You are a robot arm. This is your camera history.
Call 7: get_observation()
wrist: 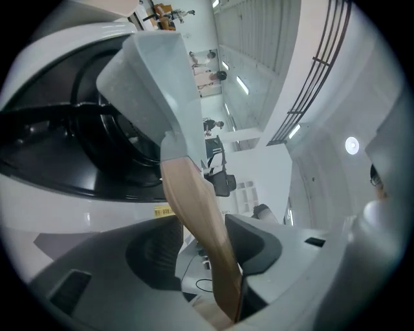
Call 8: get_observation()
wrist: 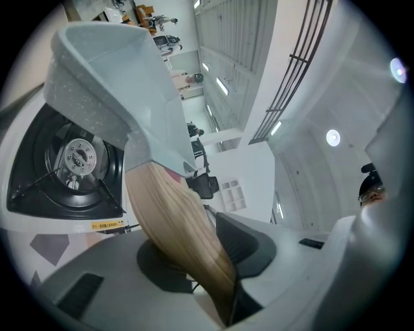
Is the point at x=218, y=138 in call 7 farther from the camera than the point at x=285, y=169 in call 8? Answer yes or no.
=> No.
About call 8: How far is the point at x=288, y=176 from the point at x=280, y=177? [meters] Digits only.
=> 0.54
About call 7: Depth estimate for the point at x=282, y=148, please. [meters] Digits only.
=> 3.32
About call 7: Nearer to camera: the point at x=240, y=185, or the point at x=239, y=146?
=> point at x=240, y=185
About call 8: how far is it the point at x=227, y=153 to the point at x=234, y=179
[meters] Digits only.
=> 1.03
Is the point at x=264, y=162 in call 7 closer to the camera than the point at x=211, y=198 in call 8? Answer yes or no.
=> No.
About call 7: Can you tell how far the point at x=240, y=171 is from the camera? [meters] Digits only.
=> 3.19
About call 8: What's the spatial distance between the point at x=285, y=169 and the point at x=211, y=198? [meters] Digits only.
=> 5.66
